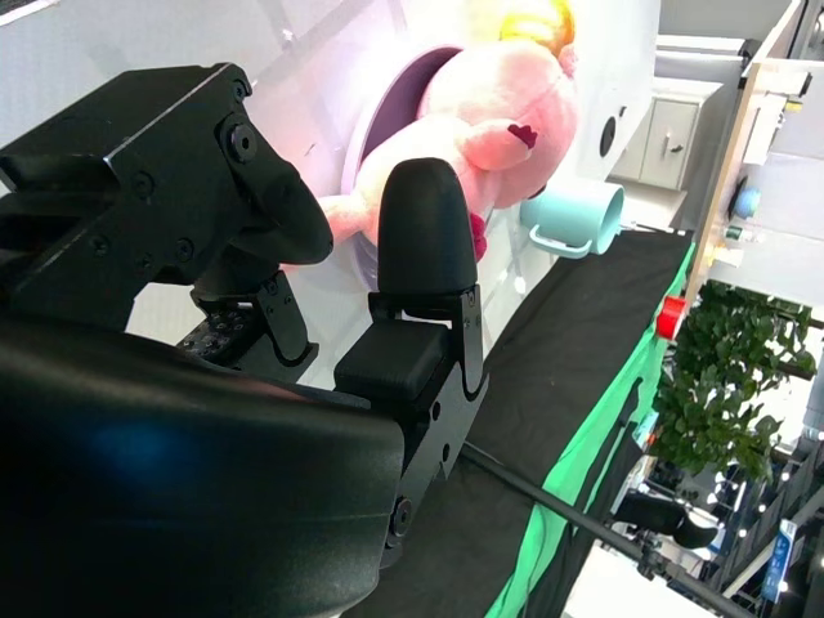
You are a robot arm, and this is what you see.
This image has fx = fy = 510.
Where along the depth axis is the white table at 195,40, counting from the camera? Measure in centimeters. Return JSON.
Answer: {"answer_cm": 23.2}
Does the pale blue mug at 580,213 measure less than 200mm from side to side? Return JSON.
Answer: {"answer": true}
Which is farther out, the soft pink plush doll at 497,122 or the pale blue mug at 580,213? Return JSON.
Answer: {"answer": "pale blue mug"}
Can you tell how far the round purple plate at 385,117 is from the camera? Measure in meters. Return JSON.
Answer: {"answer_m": 0.343}
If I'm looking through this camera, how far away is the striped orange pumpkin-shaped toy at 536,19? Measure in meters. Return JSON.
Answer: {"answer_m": 0.403}
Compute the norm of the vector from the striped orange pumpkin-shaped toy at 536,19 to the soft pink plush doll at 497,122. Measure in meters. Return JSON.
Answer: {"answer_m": 0.195}
